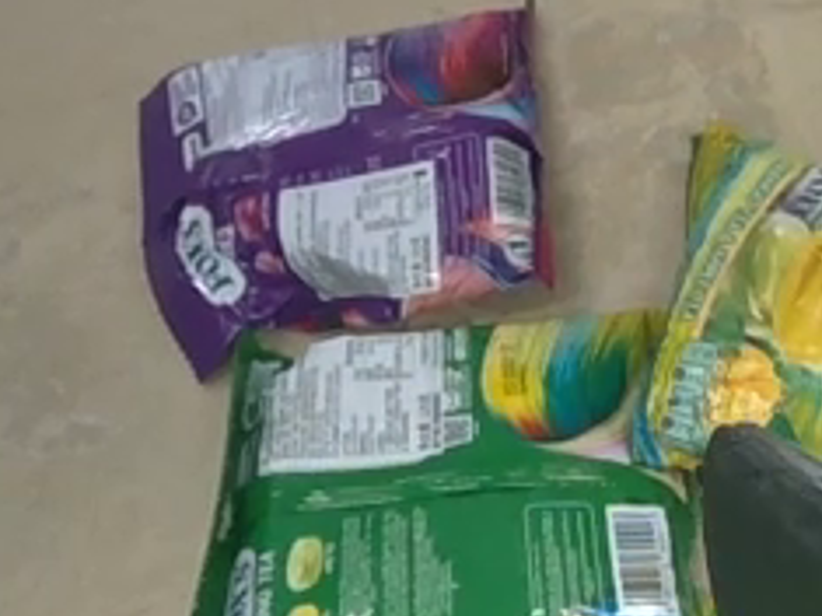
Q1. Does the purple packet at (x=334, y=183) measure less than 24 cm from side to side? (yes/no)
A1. yes

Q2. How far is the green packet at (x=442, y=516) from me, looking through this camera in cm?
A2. 42.2

